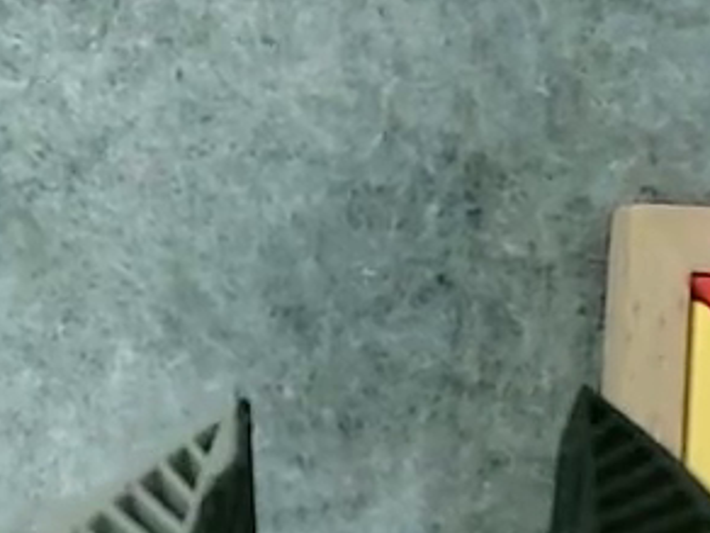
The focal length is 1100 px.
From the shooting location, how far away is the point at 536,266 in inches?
6.10

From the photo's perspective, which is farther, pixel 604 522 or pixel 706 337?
pixel 706 337

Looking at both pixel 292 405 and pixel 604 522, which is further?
pixel 292 405

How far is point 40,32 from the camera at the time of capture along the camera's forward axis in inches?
6.07

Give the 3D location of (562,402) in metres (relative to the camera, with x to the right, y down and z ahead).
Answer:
(0.029, 0.019, 0.154)

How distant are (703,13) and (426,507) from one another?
0.081m

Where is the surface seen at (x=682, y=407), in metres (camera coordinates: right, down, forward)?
(0.046, 0.020, 0.155)

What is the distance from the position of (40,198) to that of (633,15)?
3.45 inches

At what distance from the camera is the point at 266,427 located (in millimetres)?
152

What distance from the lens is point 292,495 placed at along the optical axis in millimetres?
152

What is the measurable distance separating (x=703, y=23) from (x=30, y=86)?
0.314 feet

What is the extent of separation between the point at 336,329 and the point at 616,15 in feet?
0.197

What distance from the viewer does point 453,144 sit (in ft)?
0.509

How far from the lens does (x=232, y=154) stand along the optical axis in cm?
15.4

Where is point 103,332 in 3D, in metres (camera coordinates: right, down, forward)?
(-0.035, 0.009, 0.152)

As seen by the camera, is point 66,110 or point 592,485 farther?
point 66,110

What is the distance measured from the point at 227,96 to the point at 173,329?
33 mm

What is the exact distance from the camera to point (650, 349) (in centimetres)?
15.5

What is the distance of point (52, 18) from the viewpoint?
0.507ft

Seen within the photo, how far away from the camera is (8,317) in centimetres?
15.2

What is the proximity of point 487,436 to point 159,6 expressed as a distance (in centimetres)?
7.6
